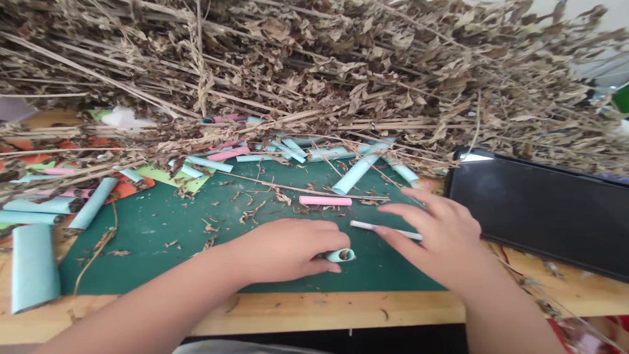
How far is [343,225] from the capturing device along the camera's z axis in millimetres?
280

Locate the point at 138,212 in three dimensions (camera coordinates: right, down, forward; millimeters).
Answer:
(-225, 61, 222)

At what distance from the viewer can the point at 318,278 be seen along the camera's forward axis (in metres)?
0.231

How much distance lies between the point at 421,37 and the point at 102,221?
49.1cm

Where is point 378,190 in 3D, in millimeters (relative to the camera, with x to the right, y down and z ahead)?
(94, 27, 332)

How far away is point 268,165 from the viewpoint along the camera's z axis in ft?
1.034

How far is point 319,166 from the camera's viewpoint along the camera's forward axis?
337 millimetres

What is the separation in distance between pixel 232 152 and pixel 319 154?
0.452 feet

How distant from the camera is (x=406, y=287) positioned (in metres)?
0.255

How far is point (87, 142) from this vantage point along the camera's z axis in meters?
0.234

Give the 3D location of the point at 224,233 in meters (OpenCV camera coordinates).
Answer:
(-0.111, 0.091, 0.232)

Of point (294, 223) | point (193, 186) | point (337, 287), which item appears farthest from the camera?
point (193, 186)

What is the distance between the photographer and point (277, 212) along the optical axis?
0.881ft

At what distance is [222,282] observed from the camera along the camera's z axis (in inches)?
6.03

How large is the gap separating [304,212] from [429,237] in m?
0.137

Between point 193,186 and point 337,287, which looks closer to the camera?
point 337,287

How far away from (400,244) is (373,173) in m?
0.161

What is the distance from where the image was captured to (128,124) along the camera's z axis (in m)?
0.272

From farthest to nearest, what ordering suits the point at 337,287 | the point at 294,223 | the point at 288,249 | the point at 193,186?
1. the point at 193,186
2. the point at 337,287
3. the point at 294,223
4. the point at 288,249

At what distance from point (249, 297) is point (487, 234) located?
1.084ft

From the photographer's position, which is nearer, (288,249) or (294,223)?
(288,249)

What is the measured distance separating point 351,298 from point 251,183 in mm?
216

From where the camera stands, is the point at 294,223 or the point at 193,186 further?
the point at 193,186
